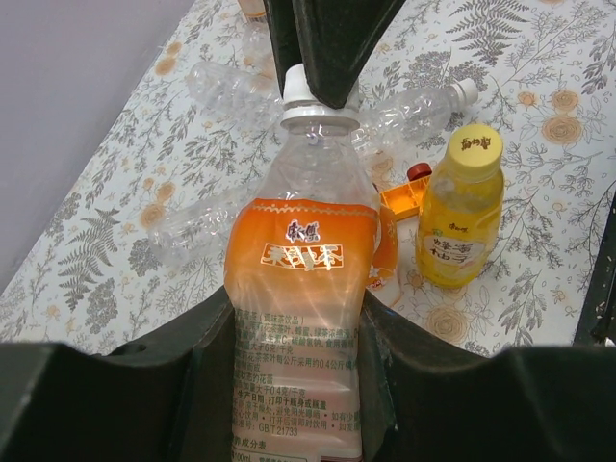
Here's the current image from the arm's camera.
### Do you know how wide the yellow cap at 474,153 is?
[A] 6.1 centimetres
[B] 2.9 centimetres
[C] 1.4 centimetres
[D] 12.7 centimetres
B

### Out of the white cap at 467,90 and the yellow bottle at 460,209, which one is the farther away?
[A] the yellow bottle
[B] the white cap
B

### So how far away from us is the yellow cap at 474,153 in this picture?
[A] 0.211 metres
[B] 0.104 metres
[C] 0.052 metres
A

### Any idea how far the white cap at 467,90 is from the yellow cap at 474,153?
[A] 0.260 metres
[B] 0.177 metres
A

